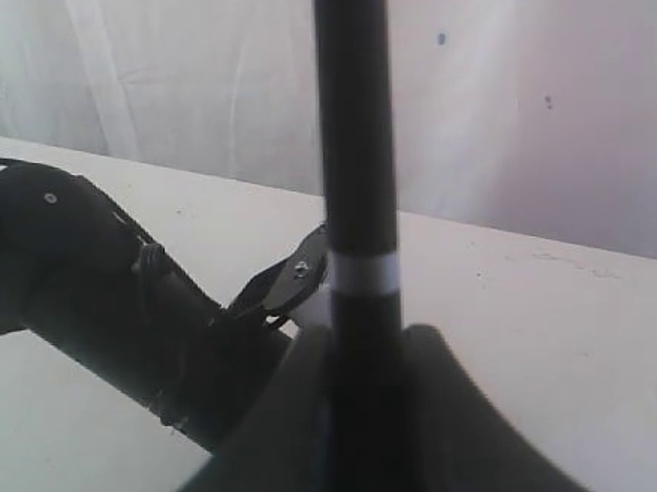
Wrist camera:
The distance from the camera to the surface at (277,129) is 0.87 metres.
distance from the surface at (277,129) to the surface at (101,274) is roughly 0.56 metres
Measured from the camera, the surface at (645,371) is 0.49 metres away.
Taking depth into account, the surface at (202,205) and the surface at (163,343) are 0.44 metres apart.
